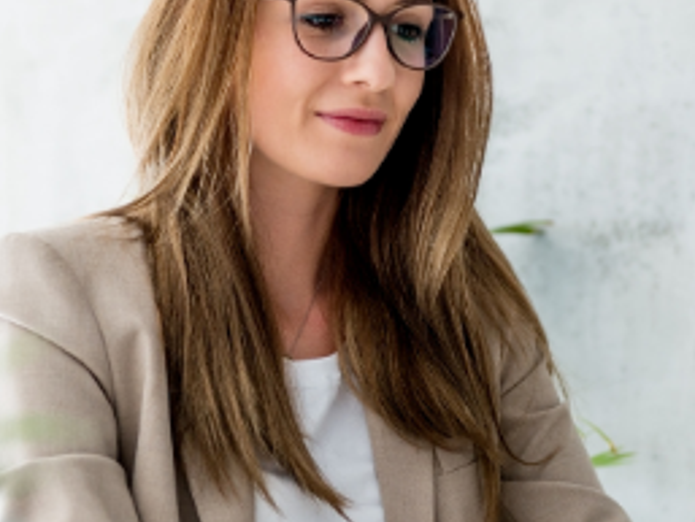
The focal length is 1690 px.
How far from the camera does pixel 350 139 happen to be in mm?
1827

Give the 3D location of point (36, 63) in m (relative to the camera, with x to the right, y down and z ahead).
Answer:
(-0.70, -0.44, 3.82)

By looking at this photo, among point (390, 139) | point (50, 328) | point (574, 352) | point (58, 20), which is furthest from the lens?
point (58, 20)

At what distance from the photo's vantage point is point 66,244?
5.56 feet

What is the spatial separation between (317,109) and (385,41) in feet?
0.33

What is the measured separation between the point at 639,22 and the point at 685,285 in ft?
1.51

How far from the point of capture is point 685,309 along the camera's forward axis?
2.86m

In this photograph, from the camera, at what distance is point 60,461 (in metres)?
1.44

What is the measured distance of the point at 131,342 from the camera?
65.3 inches

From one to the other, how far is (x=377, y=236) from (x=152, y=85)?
0.33 m

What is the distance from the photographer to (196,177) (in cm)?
183

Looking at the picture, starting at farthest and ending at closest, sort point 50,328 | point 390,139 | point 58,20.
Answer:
point 58,20 → point 390,139 → point 50,328

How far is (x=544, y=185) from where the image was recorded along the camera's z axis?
3023 mm

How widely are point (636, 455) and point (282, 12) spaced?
1.39m

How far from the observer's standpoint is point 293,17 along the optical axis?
70.4 inches

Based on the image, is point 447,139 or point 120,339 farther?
point 447,139

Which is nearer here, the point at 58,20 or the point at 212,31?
the point at 212,31

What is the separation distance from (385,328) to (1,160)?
84.9 inches

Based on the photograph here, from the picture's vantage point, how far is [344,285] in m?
1.97

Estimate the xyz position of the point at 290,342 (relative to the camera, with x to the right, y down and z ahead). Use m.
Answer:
(-0.06, 0.09, 1.91)

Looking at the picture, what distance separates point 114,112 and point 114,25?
184 millimetres

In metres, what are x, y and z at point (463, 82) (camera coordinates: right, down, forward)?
(0.14, -0.21, 1.99)

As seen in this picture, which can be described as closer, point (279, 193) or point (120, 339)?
point (120, 339)
